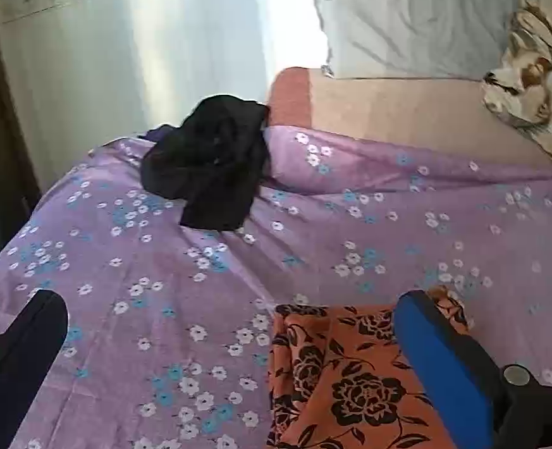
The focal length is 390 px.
Which has more distance from the camera: the purple flowered bedsheet seen at (167, 253) or the grey pillow seen at (413, 6)? Answer: grey pillow
Depth reading at the crumpled black garment seen at (214, 161)? Answer in centimetres. Answer: 80.9
camera distance: pixel (33, 384) less than pixel (178, 134)? Answer: Yes.
